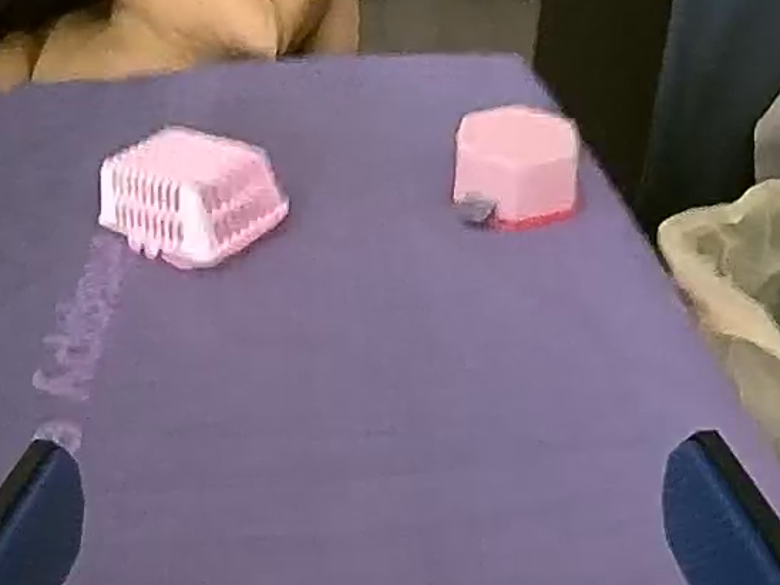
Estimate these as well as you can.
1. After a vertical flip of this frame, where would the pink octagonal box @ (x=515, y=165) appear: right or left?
right
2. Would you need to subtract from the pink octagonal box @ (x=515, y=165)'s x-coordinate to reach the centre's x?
yes
